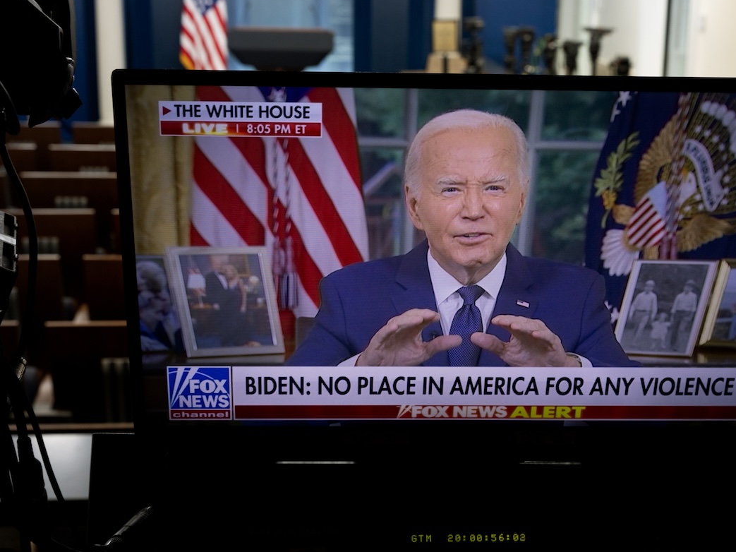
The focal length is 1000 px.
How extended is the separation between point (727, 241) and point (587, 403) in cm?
29

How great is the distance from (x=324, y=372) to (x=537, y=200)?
359mm

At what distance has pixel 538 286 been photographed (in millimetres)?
1309

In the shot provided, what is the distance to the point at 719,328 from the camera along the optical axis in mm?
1342

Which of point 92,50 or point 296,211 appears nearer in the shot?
point 296,211

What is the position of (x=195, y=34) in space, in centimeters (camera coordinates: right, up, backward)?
(-195, 274, -1130)

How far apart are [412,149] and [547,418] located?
418 mm

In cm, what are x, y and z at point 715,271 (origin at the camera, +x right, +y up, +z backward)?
(46, 1, -132)

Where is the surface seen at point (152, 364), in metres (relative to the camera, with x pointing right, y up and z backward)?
(-0.28, -0.12, -1.32)

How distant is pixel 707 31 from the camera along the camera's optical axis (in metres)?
8.90

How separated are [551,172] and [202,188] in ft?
1.46

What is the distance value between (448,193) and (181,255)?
1.16 feet

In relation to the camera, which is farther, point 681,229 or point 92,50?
point 92,50

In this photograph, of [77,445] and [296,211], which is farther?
[77,445]

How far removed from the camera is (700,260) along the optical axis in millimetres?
1312

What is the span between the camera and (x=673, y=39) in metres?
10.8

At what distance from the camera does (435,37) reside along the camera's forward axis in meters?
10.6

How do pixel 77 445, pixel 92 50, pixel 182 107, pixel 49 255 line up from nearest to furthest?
pixel 182 107 → pixel 77 445 → pixel 49 255 → pixel 92 50

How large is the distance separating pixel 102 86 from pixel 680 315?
11.5 m

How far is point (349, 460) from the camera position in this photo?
138cm

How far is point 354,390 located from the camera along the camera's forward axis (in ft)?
4.40

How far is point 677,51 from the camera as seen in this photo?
10743 millimetres

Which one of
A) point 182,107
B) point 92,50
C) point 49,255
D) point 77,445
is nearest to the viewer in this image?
point 182,107
